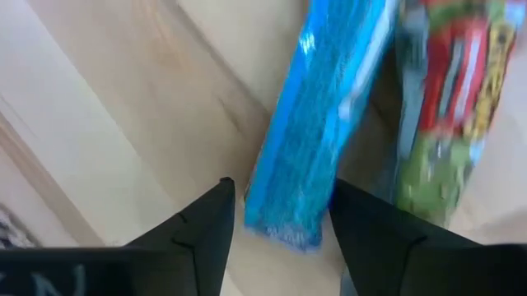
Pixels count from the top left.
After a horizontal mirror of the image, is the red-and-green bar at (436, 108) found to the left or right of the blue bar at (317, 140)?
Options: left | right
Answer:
left
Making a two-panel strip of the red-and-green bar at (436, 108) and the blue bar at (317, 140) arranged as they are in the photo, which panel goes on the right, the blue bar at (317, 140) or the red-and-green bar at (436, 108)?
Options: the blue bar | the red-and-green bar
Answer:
the red-and-green bar
